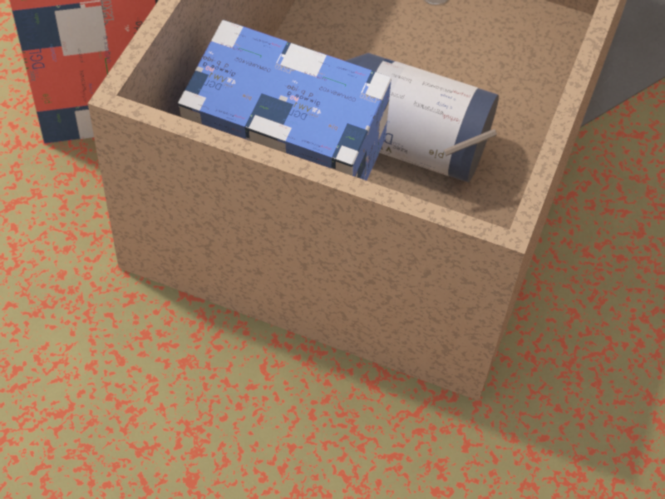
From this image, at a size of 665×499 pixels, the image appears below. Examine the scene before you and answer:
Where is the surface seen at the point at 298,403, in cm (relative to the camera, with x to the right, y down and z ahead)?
(-2.2, 9.9, 78.0)

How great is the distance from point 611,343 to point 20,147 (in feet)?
1.46

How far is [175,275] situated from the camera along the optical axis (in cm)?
80.8

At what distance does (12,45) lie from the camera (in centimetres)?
94.4

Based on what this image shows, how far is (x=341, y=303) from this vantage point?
755 mm

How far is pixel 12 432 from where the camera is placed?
0.76 meters

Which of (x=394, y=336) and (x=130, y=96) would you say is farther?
(x=394, y=336)

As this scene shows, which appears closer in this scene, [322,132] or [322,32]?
[322,132]

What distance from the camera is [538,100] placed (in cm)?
92.9

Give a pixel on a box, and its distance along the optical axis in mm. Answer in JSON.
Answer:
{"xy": [290, 100], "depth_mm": 744}

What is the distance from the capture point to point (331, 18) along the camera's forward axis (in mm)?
968

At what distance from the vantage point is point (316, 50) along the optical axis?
0.95 metres

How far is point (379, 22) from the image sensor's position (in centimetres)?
96.9

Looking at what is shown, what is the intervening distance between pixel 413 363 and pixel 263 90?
19.8 cm

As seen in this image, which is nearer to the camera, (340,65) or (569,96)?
(569,96)

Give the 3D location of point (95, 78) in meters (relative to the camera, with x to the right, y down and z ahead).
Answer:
(-0.165, -0.119, 0.845)

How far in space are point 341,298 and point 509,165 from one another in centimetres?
21.0

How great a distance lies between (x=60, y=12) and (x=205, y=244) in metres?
0.18
